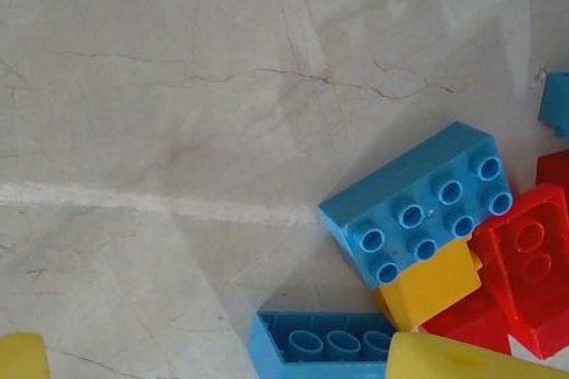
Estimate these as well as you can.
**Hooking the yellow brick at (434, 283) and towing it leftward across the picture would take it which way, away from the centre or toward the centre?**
toward the centre

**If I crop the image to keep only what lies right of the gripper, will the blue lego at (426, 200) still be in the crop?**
yes

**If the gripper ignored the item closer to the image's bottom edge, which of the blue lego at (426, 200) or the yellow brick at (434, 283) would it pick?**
the blue lego

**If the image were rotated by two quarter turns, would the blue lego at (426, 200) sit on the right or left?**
left

